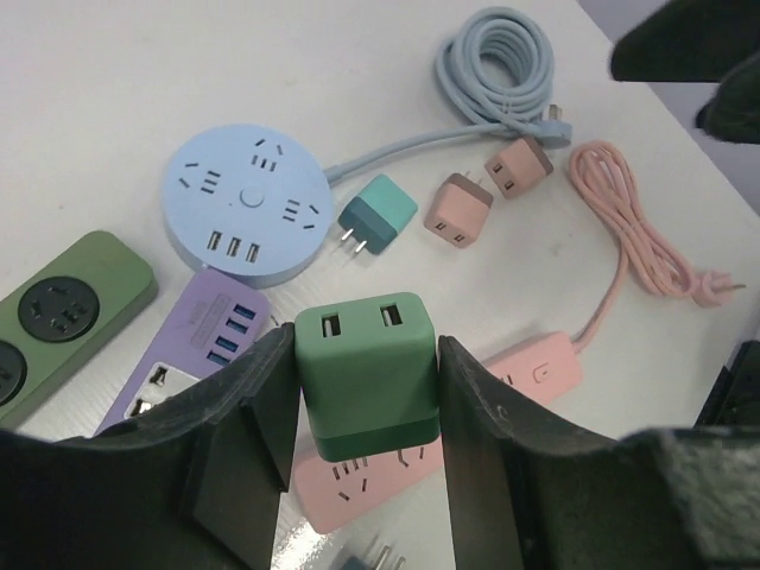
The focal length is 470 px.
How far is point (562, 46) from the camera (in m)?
0.506
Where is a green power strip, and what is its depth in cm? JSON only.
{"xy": [73, 308], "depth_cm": 24.6}
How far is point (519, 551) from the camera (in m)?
0.062
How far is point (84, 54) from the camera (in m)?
0.316
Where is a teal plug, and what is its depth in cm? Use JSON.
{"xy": [378, 214], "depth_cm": 33.2}
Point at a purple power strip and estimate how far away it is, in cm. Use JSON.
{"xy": [217, 317], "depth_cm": 27.1}
